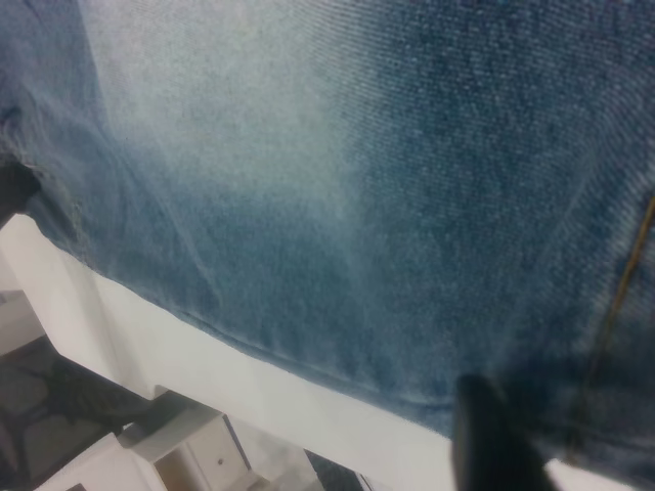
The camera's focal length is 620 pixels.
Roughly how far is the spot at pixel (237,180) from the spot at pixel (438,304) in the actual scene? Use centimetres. 8.7 centimetres.
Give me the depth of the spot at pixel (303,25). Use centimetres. 14.3 centimetres.
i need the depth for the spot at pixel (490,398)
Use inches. 4.5 inches.
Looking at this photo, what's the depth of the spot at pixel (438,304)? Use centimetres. 14.2 centimetres.
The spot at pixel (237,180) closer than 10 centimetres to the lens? Nope.
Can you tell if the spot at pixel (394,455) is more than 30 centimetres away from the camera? Nope.
